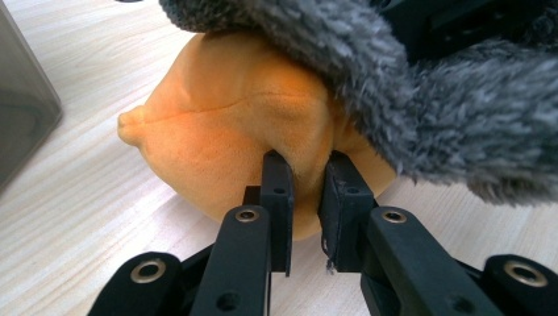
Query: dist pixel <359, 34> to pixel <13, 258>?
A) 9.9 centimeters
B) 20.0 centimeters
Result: B) 20.0 centimeters
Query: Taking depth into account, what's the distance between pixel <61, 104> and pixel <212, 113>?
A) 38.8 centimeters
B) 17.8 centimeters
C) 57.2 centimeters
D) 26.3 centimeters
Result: B) 17.8 centimeters
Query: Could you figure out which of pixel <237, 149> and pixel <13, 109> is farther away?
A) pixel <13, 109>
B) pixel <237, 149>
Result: A) pixel <13, 109>
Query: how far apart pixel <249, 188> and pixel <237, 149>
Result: 1.5 centimeters
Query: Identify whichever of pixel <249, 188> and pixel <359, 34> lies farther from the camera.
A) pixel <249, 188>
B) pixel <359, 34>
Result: A) pixel <249, 188>
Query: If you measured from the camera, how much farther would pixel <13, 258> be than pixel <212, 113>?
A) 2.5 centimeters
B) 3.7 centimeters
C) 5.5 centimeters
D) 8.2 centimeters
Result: C) 5.5 centimeters
